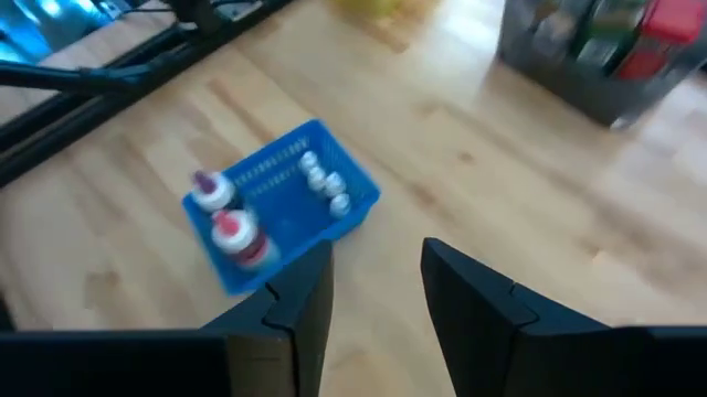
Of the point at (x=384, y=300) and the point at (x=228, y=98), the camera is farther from the point at (x=228, y=98).
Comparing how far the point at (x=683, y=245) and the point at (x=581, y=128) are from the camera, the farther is the point at (x=581, y=128).
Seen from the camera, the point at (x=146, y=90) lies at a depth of 48.6 cm.
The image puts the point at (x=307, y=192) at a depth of 39.0 cm.
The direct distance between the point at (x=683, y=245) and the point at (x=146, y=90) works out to 63.6 cm.
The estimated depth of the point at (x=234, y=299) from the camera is 34.4 cm.
